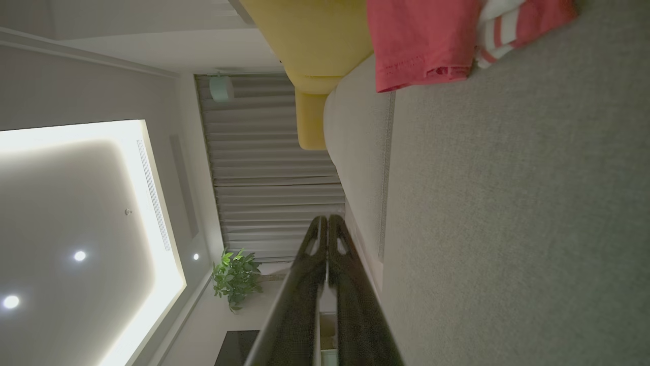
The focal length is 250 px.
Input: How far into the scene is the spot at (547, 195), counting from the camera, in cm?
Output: ~12.0 cm
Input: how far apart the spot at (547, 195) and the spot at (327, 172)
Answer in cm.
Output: ~369.5 cm
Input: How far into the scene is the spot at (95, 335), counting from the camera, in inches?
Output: ~86.1 in
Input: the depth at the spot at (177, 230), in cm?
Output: ~337.5 cm
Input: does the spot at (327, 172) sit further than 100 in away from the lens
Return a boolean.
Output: true
